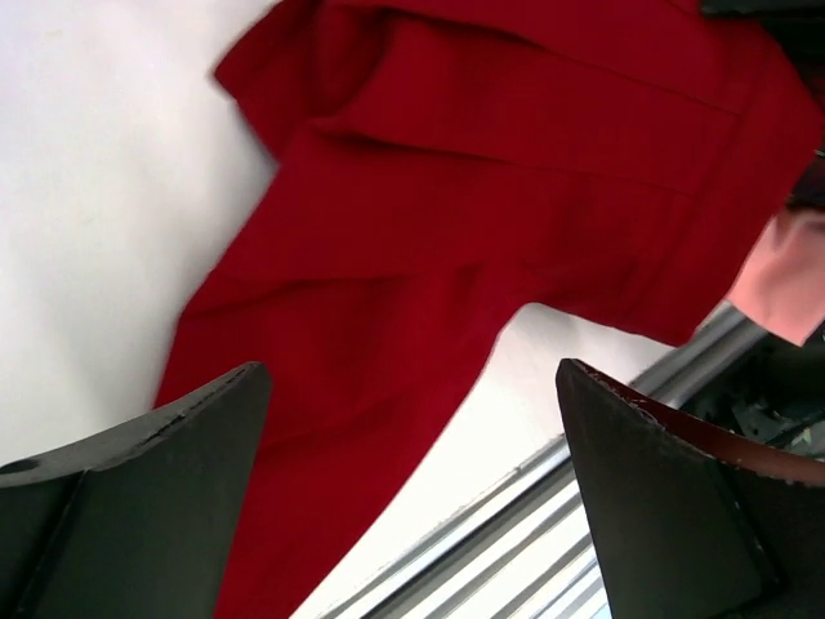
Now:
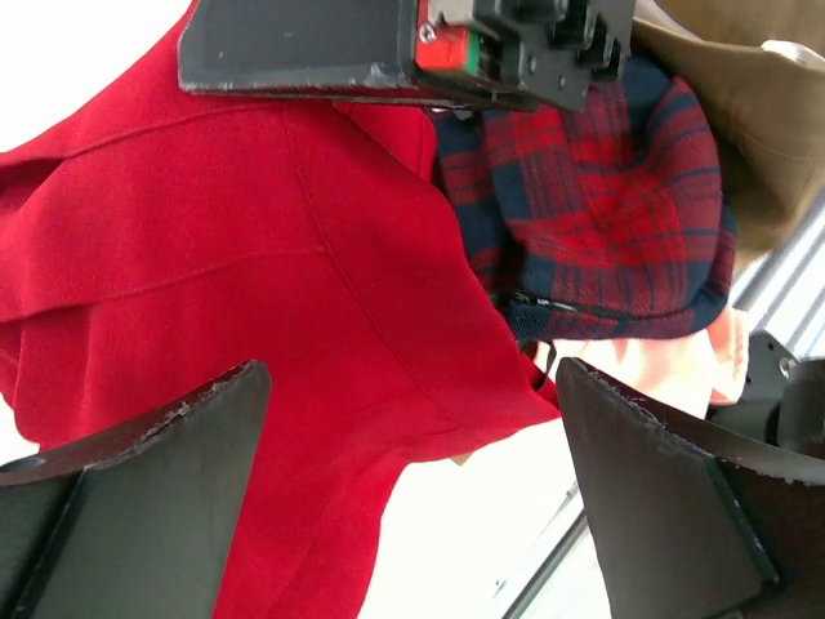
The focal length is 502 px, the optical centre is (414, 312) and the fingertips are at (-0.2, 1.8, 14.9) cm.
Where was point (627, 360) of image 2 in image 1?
[782, 247]
